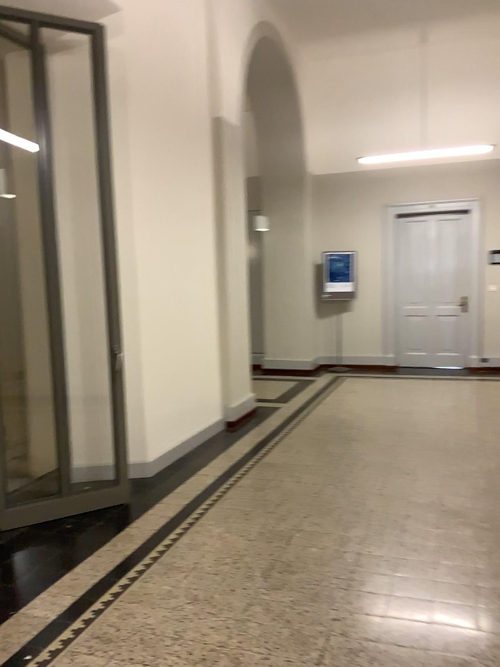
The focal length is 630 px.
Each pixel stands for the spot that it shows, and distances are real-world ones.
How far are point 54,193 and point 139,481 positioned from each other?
7.18ft

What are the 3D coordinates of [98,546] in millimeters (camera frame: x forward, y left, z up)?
(3558, 861, -1208)

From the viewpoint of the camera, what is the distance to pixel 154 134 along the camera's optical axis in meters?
4.83

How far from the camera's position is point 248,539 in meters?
3.57

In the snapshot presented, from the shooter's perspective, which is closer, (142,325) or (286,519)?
(286,519)

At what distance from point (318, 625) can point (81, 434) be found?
102 inches

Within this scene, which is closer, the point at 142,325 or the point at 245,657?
the point at 245,657

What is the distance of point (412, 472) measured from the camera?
4.60 metres

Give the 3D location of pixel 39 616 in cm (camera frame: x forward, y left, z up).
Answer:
(280, 94, -127)

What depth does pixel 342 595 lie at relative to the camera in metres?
2.92

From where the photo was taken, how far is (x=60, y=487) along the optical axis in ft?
14.0

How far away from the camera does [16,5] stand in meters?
3.84

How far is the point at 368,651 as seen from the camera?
8.16 feet

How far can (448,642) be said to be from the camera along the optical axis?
2.54 metres

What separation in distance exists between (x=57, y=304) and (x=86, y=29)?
177 cm

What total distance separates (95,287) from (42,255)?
2.51ft

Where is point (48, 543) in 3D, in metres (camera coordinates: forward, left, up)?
(3.61, 1.16, -1.21)

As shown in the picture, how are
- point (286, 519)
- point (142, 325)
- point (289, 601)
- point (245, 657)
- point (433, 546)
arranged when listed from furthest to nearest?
point (142, 325) > point (286, 519) > point (433, 546) > point (289, 601) > point (245, 657)

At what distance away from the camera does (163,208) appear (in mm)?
4967

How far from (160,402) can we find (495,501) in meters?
2.53

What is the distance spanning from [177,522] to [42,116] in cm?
261

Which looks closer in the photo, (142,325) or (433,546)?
(433,546)

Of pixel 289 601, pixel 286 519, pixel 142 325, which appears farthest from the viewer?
pixel 142 325
